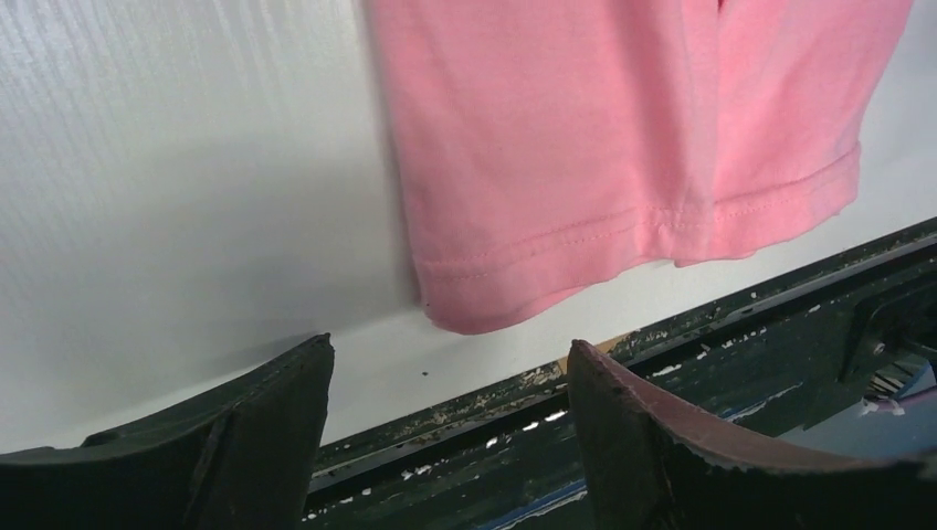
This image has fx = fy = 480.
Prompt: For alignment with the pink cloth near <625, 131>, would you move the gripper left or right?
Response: Right.

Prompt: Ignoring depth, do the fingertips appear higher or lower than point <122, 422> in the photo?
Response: Higher.

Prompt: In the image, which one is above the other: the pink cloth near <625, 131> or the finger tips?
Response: The pink cloth near <625, 131>.

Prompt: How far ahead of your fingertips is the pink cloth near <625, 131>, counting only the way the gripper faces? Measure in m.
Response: About 0.061 metres.

